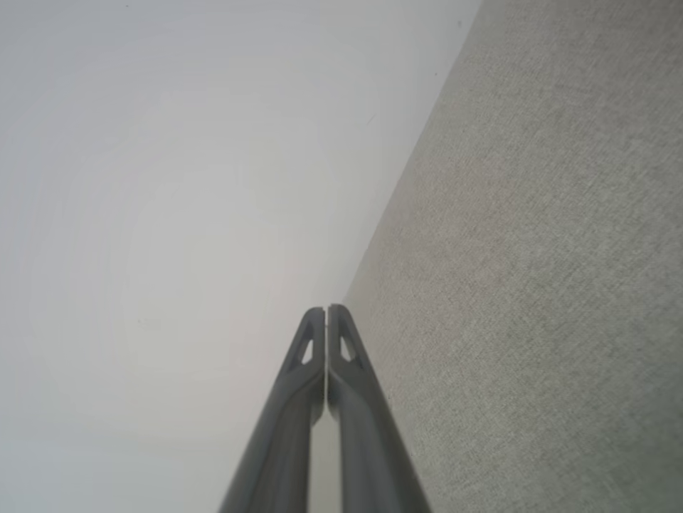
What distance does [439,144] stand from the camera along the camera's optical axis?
12.08 inches

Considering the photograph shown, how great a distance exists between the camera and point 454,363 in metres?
0.215

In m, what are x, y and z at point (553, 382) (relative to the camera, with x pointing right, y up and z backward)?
(0.091, -0.054, -0.156)

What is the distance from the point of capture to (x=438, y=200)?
0.279m

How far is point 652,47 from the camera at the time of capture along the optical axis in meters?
0.145

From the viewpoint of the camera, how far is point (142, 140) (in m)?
0.421

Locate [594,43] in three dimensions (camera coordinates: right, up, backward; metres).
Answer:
(0.124, 0.104, -0.173)

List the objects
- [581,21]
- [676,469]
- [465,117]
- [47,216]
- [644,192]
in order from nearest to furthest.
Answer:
[676,469] → [644,192] → [581,21] → [465,117] → [47,216]

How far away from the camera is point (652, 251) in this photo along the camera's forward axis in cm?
13.1

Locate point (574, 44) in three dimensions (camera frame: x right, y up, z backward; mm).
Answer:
(122, 111, -185)

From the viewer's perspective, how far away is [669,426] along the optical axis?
4.56 inches

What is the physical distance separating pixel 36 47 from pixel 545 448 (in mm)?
560

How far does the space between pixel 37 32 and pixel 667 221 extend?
0.546 meters

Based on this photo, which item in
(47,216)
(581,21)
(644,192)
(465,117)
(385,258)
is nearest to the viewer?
(644,192)

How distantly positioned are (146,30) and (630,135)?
0.453m

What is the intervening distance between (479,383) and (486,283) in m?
0.055

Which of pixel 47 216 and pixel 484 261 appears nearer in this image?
pixel 484 261

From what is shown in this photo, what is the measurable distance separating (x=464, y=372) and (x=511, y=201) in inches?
3.93

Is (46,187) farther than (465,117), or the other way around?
(46,187)

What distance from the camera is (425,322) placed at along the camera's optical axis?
0.253 meters

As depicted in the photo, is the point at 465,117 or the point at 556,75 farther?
the point at 465,117

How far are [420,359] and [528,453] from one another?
0.310 ft

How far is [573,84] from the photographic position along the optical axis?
179mm
